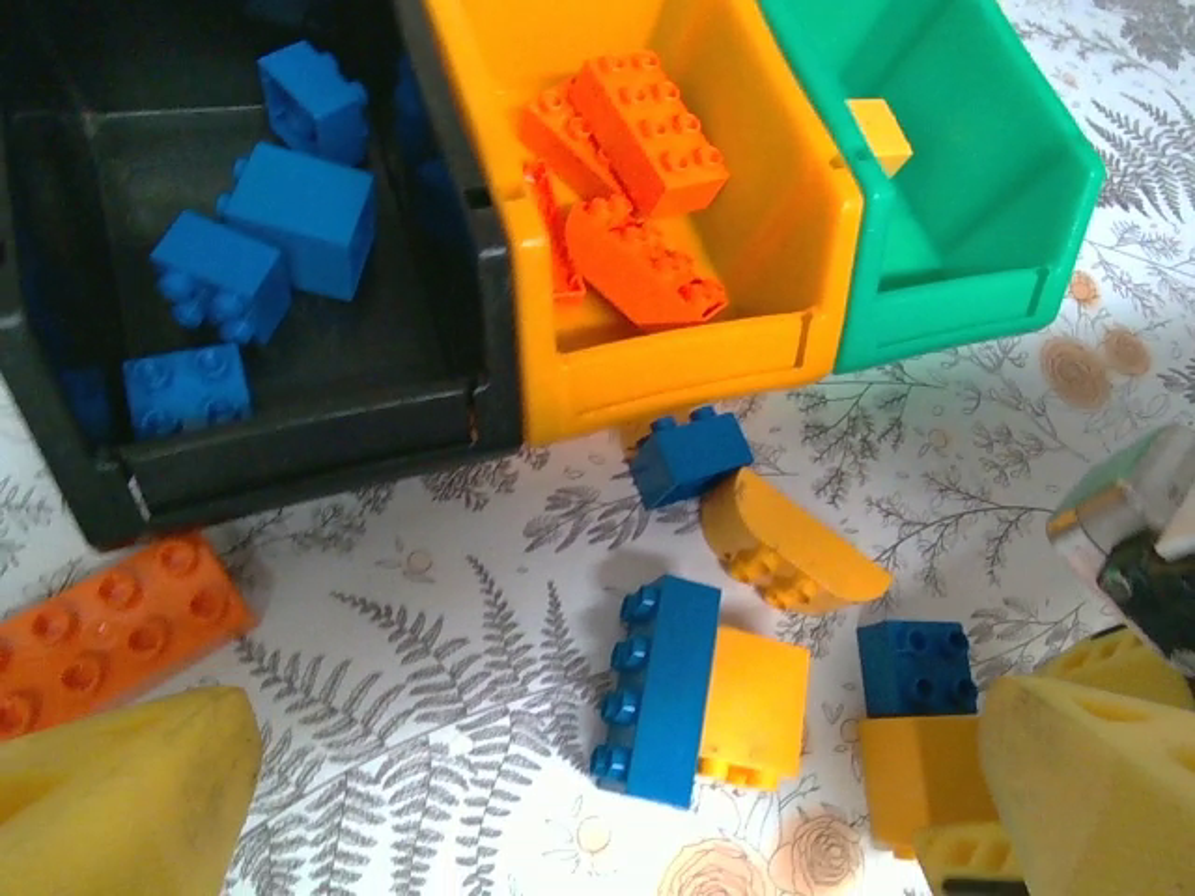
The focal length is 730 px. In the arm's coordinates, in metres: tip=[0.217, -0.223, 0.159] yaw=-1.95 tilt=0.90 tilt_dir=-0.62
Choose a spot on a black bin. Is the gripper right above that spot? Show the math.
Black bin: at (131, 101)
Spot straight below the gripper: (480, 747)
Offset right in the picture ≈ -0.139 m
Offset up in the picture ≈ 0.216 m
Picture right, in the arm's axes = (cos(yaw), sin(yaw)) = (cos(-1.95), sin(-1.95)) = (-0.370, -0.929)
Picture up, in the arm's axes = (-sin(yaw), cos(yaw)) = (0.929, -0.370)
Move = offset right · picture right + offset up · picture up = -0.139 · (-0.370, -0.929) + 0.216 · (0.929, -0.370) = (0.252, 0.049) m
Target = tip + move = (0.217, -0.223) + (0.252, 0.049) = (0.469, -0.174) m
Distance to move = √(0.252² + 0.049²) = 0.257 m
Lined up (within 0.02 m)? 0.257 ≥ 0.02, so no
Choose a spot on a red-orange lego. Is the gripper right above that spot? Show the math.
Red-orange lego: at (665, 163)
Spot straight below the gripper: (480, 747)
Offset right in the picture ≈ 0.050 m
Offset up in the picture ≈ 0.195 m
Picture right, in the arm's axes = (cos(yaw), sin(yaw)) = (cos(-1.95), sin(-1.95)) = (-0.370, -0.929)
Picture up, in the arm's axes = (-sin(yaw), cos(yaw)) = (0.929, -0.370)
Move = offset right · picture right + offset up · picture up = 0.050 · (-0.370, -0.929) + 0.195 · (0.929, -0.370) = (0.163, -0.119) m
Target = tip + move = (0.217, -0.223) + (0.163, -0.119) = (0.380, -0.342) m
Distance to move = √(0.163² + (-0.119)²) = 0.202 m
Lined up (within 0.02 m)? 0.202 ≥ 0.02, so no
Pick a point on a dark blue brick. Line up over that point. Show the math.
Dark blue brick: at (678, 462)
Spot straight below the gripper: (480, 747)
Offset right in the picture ≈ 0.056 m
Offset up in the picture ≈ 0.086 m
Picture right, in the arm's axes = (cos(yaw), sin(yaw)) = (cos(-1.95), sin(-1.95)) = (-0.370, -0.929)
Picture up, in the arm's axes = (-sin(yaw), cos(yaw)) = (0.929, -0.370)
Move = offset right · picture right + offset up · picture up = 0.056 · (-0.370, -0.929) + 0.086 · (0.929, -0.370) = (0.059, -0.084) m
Target = tip + move = (0.217, -0.223) + (0.059, -0.084) = (0.276, -0.307) m
Distance to move = √(0.059² + (-0.084)²) = 0.103 m
Lined up before the move (within 0.02 m)? 0.103 ≥ 0.02, so no
